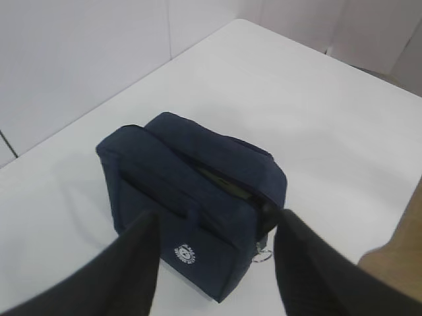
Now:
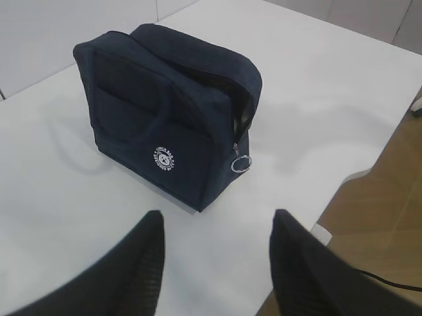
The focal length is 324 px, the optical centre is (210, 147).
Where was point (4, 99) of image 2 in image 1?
[17, 157]
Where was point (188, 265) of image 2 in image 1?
out of view
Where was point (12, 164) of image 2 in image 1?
[29, 240]
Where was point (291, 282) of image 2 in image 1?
on the gripper
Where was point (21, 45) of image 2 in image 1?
[34, 104]
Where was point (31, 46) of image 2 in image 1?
[44, 104]
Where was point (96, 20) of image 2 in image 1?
[109, 69]
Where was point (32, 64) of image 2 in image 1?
[45, 120]
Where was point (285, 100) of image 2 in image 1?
[301, 161]
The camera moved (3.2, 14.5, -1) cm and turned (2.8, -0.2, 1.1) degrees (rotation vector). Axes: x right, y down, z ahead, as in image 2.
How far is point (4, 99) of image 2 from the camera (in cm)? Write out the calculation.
Match in image 1: (17, 157)
Lens distortion: small
Corrected for the turn = (17, 157) rotated by (-2.8, 0.2, -1.1) degrees = (18, 177)
Shift in y = 177 - 99 = 78 px
Pixels from centre = 177 - 147 = 30 px
Depth = (focal length * move down - pixels from centre * move ahead) / shift = (324 * 14.5 - 30 * (-1)) / 78 = (4698 - (-30)) / 78 = 4728 / 78 = 60.6 cm
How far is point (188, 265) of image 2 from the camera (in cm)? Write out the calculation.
Match in image 1: out of view, so can't triangulate
Estimated depth ≈ 39.4 cm
